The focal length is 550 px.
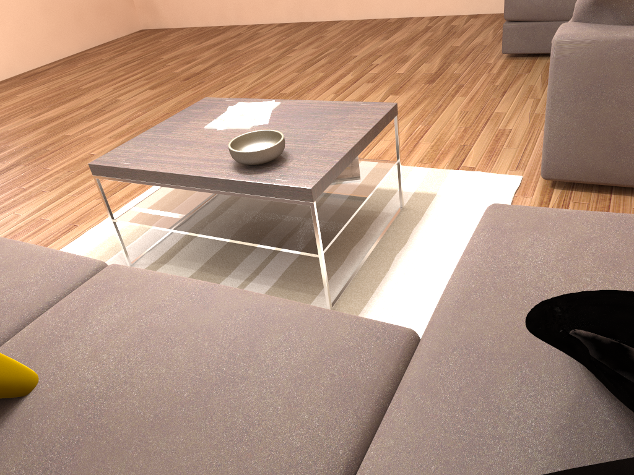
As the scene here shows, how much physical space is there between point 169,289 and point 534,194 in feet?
6.49

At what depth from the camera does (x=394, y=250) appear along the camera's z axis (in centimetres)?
248

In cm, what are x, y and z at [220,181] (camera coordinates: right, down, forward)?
(-36, -21, 207)

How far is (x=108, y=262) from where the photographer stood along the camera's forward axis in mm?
2738

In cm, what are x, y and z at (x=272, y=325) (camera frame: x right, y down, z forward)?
(-11, 21, 129)

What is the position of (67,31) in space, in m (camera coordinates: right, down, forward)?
(-3.44, -2.84, 7.56)

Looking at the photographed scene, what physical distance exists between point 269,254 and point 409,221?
27.4 inches

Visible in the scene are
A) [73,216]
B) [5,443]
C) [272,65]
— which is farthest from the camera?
[272,65]

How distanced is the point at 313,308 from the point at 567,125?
1803mm

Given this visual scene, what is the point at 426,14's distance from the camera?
6.60 meters

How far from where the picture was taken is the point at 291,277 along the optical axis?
95.1 inches

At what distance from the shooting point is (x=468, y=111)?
3.81 metres

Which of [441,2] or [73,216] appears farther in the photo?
[441,2]

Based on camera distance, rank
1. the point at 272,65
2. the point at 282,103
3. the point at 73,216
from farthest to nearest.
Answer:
the point at 272,65 → the point at 73,216 → the point at 282,103

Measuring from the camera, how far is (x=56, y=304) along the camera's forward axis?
1.52 m

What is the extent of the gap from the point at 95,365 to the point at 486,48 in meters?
4.82

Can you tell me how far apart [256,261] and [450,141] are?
1.58 meters

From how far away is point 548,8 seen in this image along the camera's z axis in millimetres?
4334

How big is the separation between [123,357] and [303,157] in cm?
112

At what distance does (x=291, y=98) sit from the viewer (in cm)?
461

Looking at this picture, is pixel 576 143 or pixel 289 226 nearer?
pixel 289 226

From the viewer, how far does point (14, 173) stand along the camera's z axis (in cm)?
401

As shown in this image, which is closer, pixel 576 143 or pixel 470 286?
pixel 470 286
